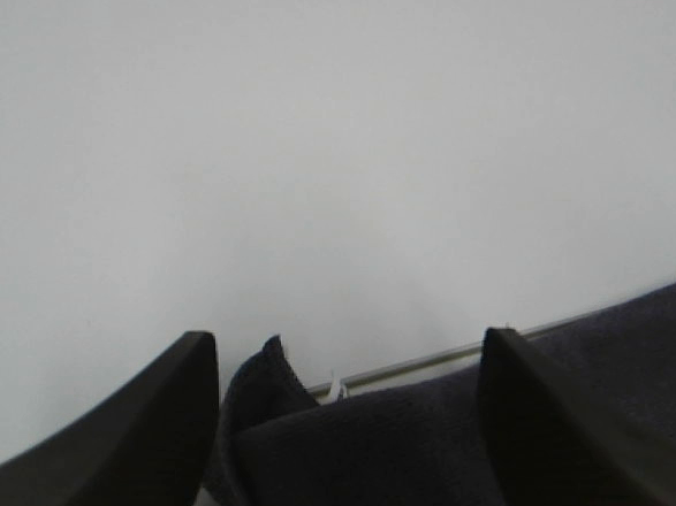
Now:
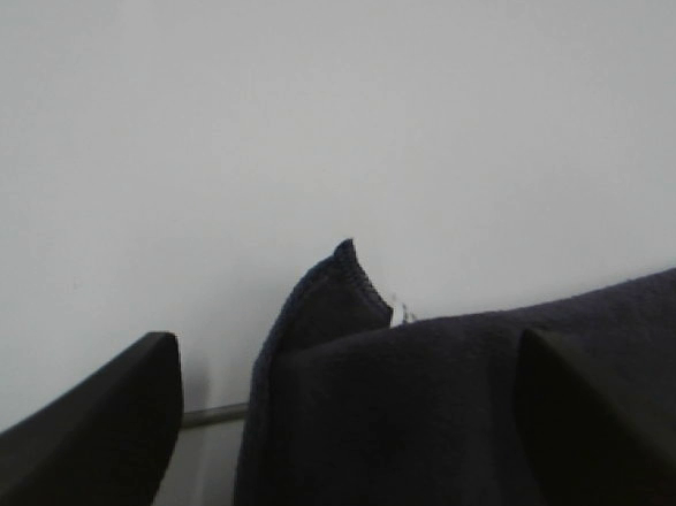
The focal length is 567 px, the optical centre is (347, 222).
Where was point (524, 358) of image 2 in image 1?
on the gripper
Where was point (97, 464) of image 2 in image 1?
on the gripper
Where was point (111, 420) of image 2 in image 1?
on the gripper
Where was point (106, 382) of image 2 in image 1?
on the gripper
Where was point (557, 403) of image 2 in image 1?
on the gripper
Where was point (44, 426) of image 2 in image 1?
on the gripper
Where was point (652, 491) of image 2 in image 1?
on the gripper
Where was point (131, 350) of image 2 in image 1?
on the gripper
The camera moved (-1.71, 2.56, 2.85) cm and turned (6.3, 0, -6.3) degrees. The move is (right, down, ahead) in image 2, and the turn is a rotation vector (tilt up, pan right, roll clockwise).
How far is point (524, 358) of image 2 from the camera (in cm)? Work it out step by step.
Match in image 1: it moves with the camera, so can't triangulate
Estimated depth ≈ 11.5 cm
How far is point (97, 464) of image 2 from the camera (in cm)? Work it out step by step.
Match in image 1: it moves with the camera, so can't triangulate
Estimated depth ≈ 8.2 cm
